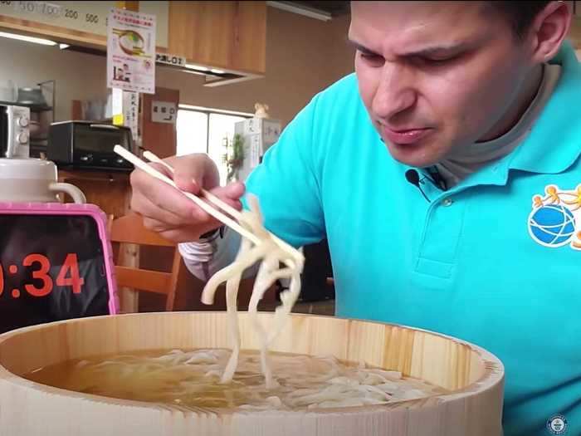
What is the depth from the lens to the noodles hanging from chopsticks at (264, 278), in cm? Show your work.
Edge pixels: (261, 220), (221, 381)
Actual size across the view ≈ 18.8 cm
Size in the image = √((261 - 221)² + (381 - 220)²) = 166 px
Focal length ≈ 640 px
Depth = focal length · actual size / size in the image = 640 · 18.8 / 166 = 72.5 cm
